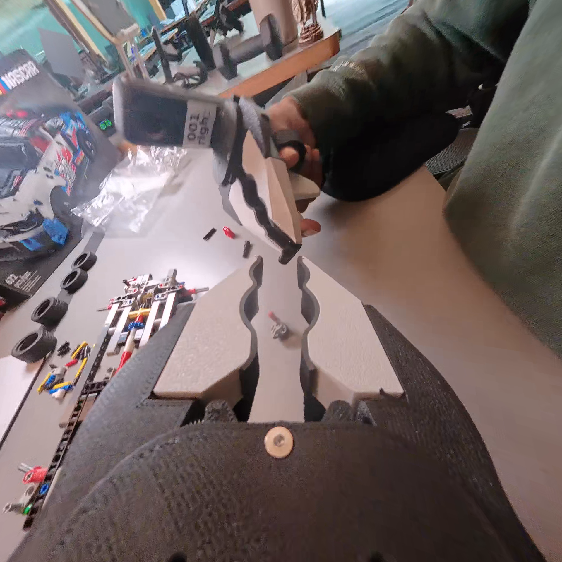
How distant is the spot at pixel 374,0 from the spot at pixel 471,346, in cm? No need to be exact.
They're about 461cm apart.
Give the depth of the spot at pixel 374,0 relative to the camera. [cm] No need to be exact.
293cm, roughly.
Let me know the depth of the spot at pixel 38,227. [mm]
Its depth is about 459mm.
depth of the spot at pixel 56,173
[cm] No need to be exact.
The spot at pixel 56,173 sits about 48cm away.
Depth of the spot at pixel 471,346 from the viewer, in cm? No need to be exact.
Somewhere near 17cm.
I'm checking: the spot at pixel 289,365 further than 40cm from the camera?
Nope
